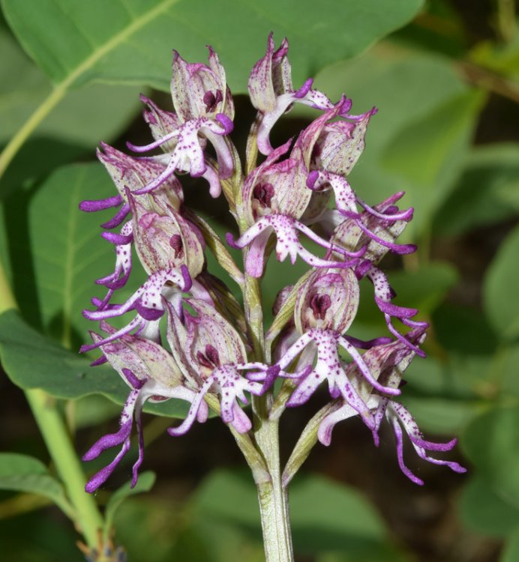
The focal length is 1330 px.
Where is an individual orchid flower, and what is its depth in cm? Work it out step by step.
Pixel: (144, 387)
Endpoints: (93, 491), (150, 341)
Apparent size = sqrt((150 - 93)^2 + (491 - 341)^2) = 160 px
Actual size: about 2.4 cm
Depth = focal length * actual size / apparent size = 1330 * 2.4 / 160 = 19.9 cm
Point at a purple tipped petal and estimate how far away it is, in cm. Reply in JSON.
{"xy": [108, 441], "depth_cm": 19.7}
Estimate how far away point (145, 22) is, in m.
0.28
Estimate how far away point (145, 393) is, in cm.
20.2
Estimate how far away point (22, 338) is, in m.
0.24
